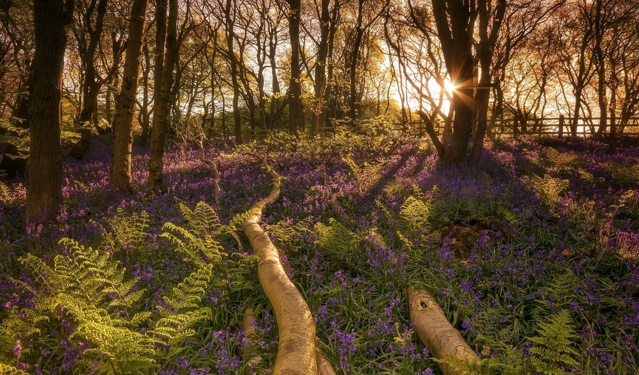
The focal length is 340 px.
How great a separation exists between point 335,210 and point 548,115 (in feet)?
187

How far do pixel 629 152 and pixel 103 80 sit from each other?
19242mm

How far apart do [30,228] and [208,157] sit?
9.89 metres

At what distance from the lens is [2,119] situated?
7871 mm

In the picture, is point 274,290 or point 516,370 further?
point 274,290

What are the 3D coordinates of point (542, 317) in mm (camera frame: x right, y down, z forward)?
(2099, 1224, 3215)

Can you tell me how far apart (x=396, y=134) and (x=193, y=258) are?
13.1m

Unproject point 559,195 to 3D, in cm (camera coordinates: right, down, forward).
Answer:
(490, 16, 698)

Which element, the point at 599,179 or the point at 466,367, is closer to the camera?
the point at 466,367

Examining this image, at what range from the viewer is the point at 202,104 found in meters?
39.0

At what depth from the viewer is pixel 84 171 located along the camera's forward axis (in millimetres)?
11859

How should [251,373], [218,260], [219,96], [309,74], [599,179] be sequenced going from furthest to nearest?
[219,96]
[309,74]
[599,179]
[218,260]
[251,373]

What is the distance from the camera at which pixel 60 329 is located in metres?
3.20

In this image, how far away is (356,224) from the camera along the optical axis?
558cm

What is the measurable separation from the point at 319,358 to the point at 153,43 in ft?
69.6

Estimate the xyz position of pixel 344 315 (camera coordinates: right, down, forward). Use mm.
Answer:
(251, 1307, 3484)

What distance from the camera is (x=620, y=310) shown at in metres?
3.33

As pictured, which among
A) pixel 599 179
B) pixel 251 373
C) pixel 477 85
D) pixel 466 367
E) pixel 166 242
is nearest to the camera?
pixel 466 367

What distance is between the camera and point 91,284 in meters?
3.32

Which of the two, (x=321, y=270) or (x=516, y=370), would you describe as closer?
(x=516, y=370)

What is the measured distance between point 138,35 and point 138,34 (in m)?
0.04

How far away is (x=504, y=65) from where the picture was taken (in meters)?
20.2

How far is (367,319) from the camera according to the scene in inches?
135
